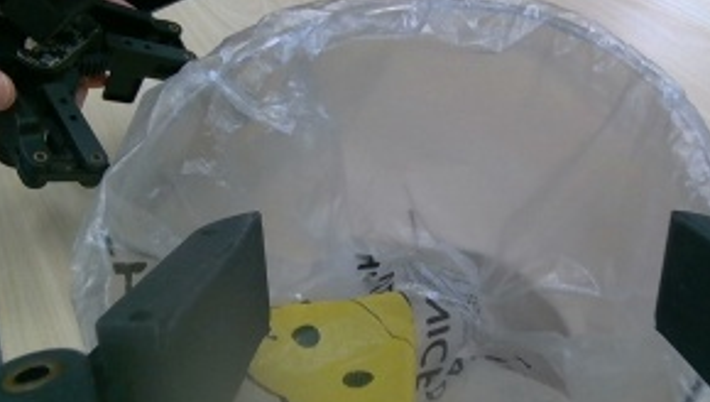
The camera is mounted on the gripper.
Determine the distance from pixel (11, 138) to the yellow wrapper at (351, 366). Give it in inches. Roughly 8.9 in in a straight line.
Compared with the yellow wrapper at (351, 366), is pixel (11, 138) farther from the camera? Yes
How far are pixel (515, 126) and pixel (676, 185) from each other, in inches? It comes to 2.6 in.
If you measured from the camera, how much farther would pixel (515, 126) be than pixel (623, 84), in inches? 1.4 in.
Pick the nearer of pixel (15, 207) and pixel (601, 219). pixel (601, 219)
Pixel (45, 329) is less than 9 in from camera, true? No
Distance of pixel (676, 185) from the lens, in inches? Roughly 5.3 in from the viewpoint.
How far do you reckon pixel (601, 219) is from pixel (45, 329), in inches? Somewhere around 12.4 in.
